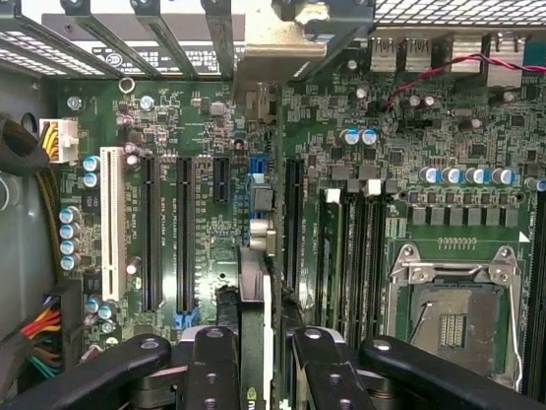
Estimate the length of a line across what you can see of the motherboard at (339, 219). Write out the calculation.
Real size: about 27.2 cm
Endpoints: (62, 202), (534, 231)
Size in the image = sqrt((534 - 62)^2 + (231 - 202)^2) = 473 px
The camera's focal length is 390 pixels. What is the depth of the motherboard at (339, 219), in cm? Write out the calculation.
Depth = focal length * real size / size in the image = 390 * 27.2 / 473 = 22.4 cm
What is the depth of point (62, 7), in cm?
11.0
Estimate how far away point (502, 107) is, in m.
0.214
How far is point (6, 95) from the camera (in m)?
0.183
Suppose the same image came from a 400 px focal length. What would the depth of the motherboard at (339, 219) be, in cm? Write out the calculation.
Depth = focal length * real size / size in the image = 400 * 27.2 / 473 = 23.0 cm
